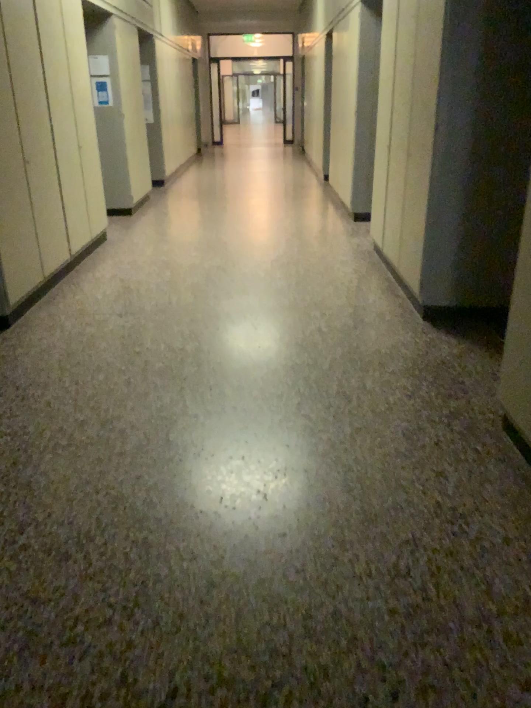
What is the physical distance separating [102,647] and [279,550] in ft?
1.98

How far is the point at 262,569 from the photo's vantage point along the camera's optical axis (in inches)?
72.5

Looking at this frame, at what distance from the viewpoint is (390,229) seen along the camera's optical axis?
14.7 feet

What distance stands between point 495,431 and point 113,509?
5.30ft

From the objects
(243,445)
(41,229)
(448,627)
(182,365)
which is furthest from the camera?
(41,229)

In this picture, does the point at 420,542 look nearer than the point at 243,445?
Yes

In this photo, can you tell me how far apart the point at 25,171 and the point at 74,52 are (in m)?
1.70

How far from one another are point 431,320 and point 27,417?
2.42m

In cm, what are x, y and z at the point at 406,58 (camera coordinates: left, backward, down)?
(-93, -389, -189)

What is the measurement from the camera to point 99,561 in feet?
6.19

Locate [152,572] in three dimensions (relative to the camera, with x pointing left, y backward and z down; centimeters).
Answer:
(35, -184, 70)

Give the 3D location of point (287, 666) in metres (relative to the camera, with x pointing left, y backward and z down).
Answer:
(-0.06, -1.53, 0.82)

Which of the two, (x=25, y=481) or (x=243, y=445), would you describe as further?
(x=243, y=445)

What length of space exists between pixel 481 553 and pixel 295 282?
2.98 m

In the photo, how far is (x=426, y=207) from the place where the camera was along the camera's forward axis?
11.6 ft

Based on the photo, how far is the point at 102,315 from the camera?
398 centimetres

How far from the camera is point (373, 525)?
6.64ft

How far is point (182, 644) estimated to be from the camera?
1.59m

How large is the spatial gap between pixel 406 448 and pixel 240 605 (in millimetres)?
1051

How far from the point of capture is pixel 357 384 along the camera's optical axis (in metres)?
3.00

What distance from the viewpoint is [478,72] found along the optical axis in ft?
10.6

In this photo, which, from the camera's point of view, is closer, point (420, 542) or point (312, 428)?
point (420, 542)

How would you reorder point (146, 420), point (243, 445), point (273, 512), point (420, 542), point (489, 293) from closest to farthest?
point (420, 542)
point (273, 512)
point (243, 445)
point (146, 420)
point (489, 293)
